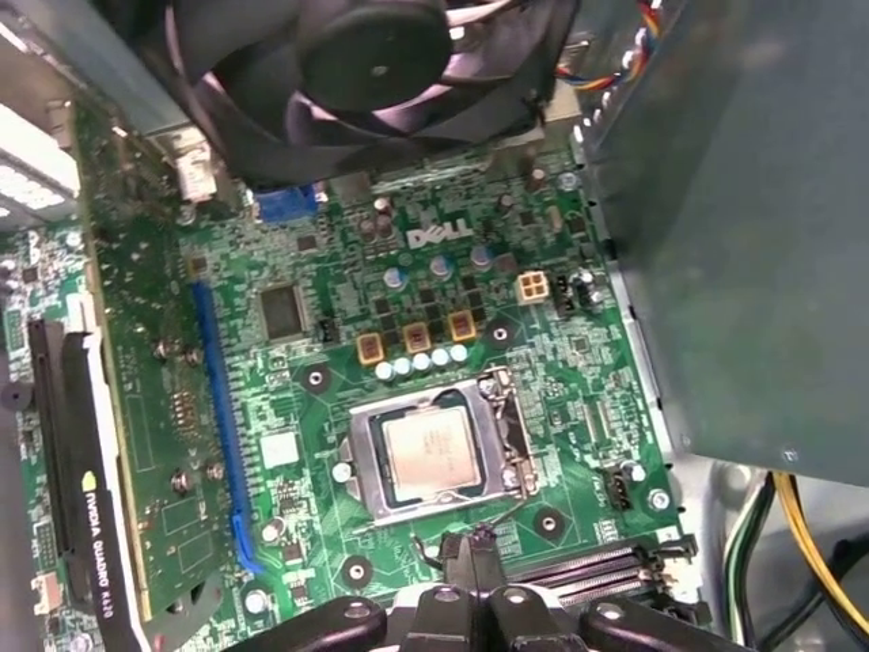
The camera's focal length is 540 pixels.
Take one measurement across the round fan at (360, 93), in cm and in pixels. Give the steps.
Actual size ≈ 9.9 cm
Endpoints: (177, 93), (550, 93)
Size in the image = 550 − 177 = 373 px
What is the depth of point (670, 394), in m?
0.21
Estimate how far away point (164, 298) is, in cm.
18.0
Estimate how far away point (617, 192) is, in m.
0.21
